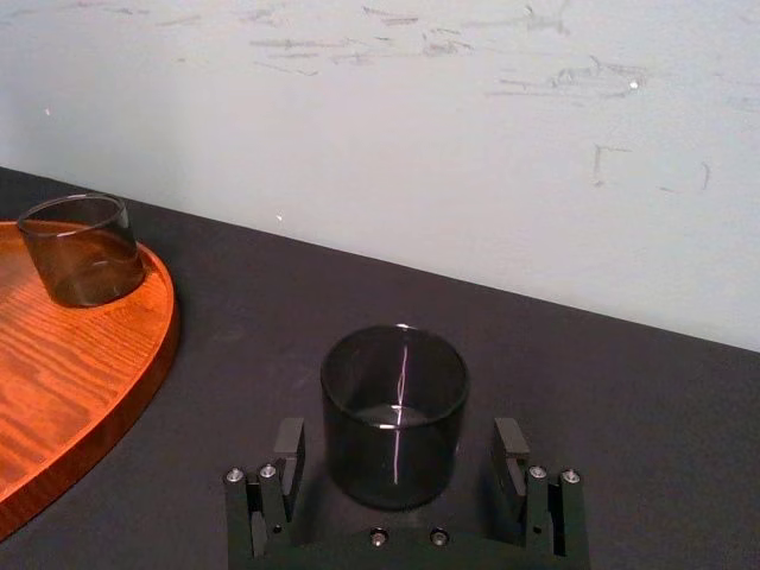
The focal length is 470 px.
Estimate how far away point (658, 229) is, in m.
0.318
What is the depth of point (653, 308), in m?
0.345
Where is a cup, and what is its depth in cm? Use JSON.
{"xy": [394, 380], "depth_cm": 25.3}
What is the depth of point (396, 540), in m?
0.122
